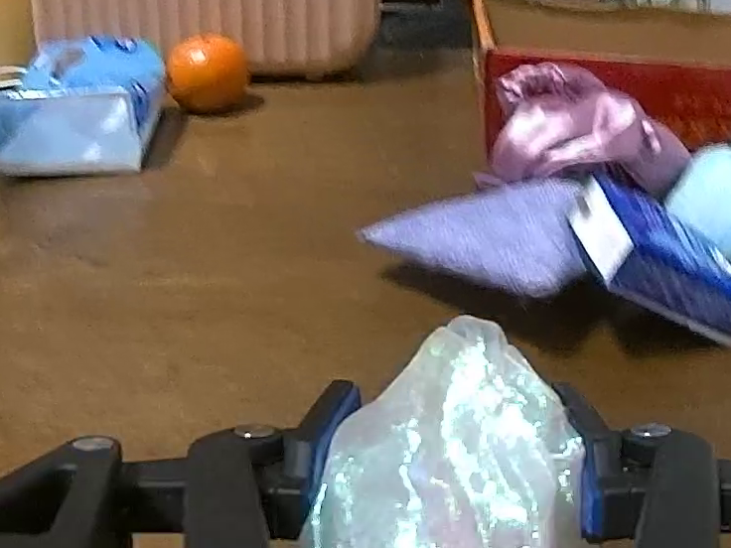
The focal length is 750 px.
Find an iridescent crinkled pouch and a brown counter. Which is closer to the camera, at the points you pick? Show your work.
Iridescent crinkled pouch: pixel (450, 478), depth ≈ 10.4 cm
Brown counter: pixel (112, 289), depth ≈ 31.5 cm
Comparison: 10.4 < 31.5
Closer to the camera: iridescent crinkled pouch
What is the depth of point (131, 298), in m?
0.31
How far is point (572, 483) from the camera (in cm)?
10.6
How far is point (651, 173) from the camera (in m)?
0.39
